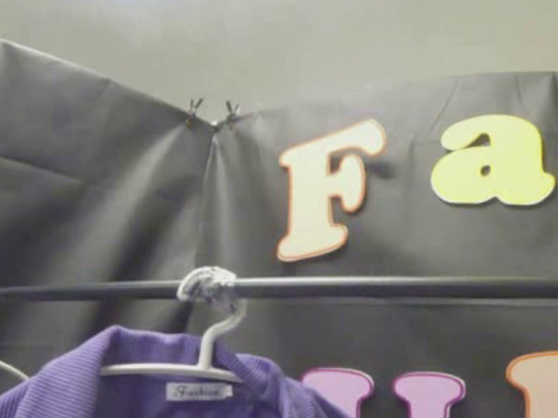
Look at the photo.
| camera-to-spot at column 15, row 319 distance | 697 mm |
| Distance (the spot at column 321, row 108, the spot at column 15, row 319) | 917 mm |
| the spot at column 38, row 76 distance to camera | 914 mm |
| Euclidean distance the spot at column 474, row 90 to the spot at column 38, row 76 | 1011 mm |
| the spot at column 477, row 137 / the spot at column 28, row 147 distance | 934 mm |
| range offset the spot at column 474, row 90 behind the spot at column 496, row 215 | 206 mm |
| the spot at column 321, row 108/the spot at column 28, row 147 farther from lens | the spot at column 321, row 108 |
